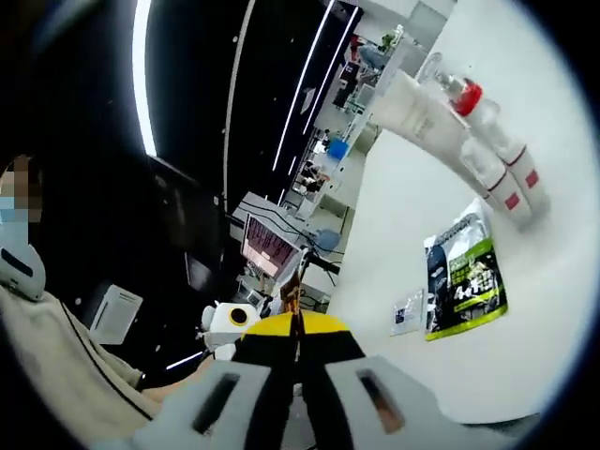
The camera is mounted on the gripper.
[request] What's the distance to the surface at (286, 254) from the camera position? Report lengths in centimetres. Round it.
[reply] approximately 71 centimetres
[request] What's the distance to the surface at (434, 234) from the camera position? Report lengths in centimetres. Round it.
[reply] approximately 26 centimetres
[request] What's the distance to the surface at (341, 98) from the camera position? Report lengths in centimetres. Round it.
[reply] approximately 419 centimetres
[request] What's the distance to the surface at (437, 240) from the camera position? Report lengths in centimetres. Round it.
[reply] approximately 24 centimetres
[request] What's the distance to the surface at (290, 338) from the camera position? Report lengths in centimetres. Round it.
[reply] approximately 8 centimetres
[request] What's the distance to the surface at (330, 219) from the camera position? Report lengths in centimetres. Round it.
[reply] approximately 390 centimetres
